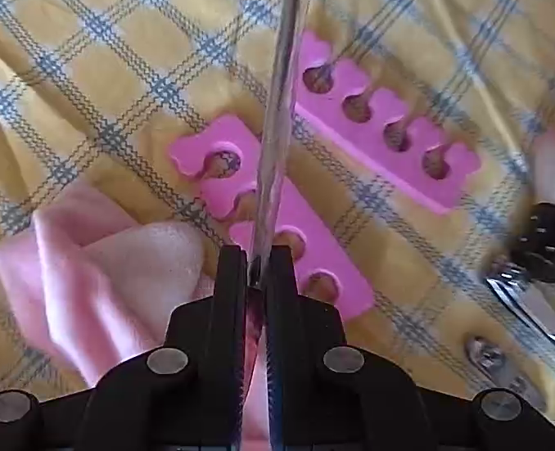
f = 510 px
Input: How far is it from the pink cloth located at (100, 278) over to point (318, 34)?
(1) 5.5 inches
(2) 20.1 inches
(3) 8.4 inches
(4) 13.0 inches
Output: 1
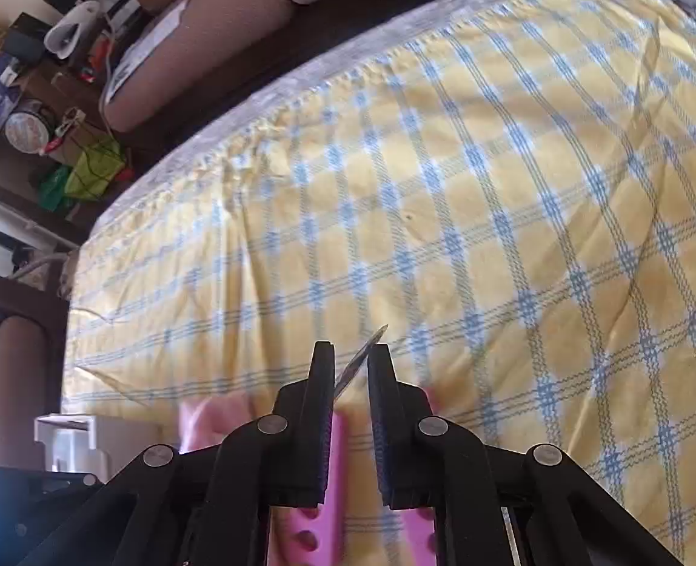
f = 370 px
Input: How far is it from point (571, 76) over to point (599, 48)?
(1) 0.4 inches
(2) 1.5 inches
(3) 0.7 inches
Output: 2
